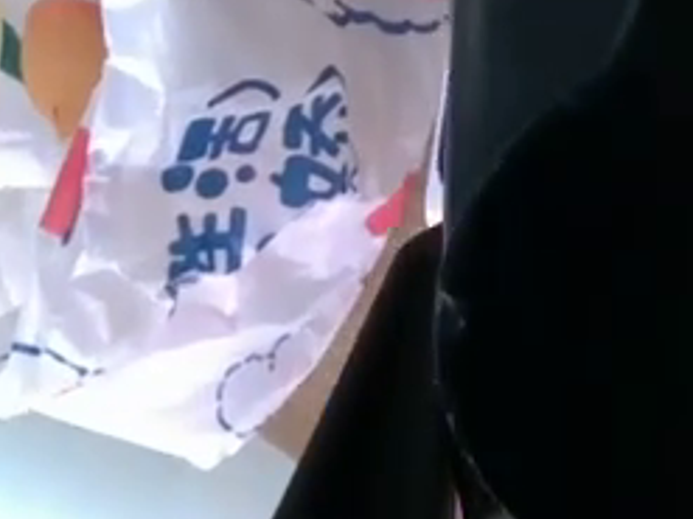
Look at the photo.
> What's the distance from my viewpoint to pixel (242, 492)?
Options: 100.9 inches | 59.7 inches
59.7 inches
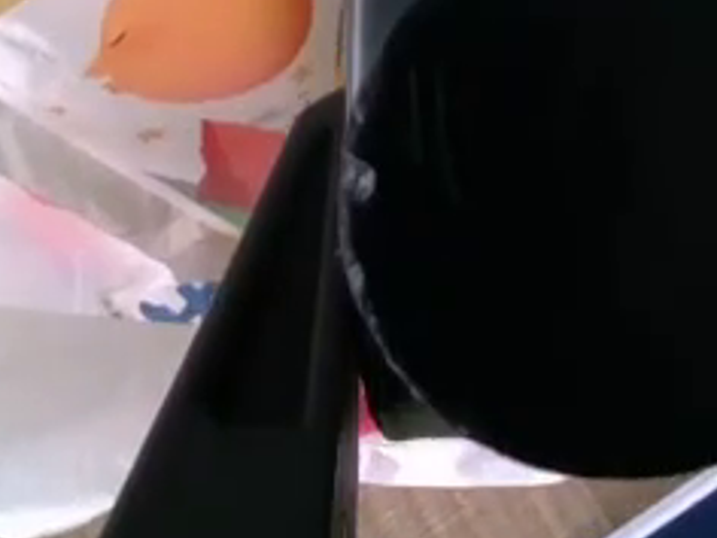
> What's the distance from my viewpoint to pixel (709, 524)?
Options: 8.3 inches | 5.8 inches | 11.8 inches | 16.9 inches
5.8 inches
